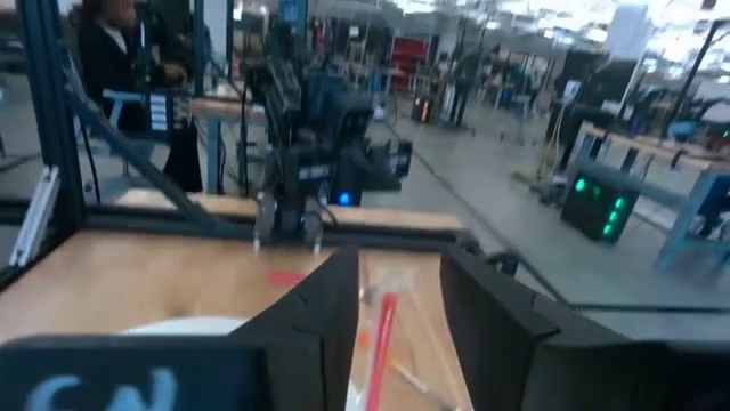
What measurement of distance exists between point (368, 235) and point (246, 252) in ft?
0.820

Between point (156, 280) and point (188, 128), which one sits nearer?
point (156, 280)

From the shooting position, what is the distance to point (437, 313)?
582mm

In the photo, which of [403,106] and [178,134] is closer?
[178,134]

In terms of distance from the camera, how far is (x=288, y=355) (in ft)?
0.147

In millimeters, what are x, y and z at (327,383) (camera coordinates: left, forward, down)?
(7, 68, 33)

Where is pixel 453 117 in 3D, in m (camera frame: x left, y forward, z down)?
(-1.199, 4.984, -1.181)

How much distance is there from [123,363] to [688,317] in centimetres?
313.2

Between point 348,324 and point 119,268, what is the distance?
2.063ft

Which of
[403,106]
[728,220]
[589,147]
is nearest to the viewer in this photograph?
[728,220]

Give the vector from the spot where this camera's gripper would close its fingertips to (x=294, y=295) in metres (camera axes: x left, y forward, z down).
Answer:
(0.024, -0.037, -0.001)

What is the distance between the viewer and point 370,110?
18.77 inches

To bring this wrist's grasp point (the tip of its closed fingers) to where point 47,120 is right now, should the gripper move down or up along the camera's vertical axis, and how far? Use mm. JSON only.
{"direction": "up", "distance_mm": 153}

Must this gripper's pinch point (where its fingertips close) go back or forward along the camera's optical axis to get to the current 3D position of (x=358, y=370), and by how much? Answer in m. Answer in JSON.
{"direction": "forward", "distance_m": 0.337}

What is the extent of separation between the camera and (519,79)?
482.2 centimetres

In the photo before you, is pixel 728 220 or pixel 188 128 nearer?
pixel 188 128

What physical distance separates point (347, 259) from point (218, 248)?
2.122 ft

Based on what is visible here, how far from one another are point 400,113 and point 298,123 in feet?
14.914

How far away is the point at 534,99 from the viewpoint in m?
4.873

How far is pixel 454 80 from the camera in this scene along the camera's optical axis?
189.93 inches

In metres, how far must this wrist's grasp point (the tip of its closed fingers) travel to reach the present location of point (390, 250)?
0.654

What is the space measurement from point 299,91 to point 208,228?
0.338m

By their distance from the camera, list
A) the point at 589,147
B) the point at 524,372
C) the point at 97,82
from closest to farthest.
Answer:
the point at 524,372
the point at 97,82
the point at 589,147

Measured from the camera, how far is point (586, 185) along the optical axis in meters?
3.195

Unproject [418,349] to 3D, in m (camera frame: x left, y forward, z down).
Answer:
(-0.072, 0.498, 0.197)

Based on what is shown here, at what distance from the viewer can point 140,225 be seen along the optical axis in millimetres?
690

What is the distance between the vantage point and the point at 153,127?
193.8cm
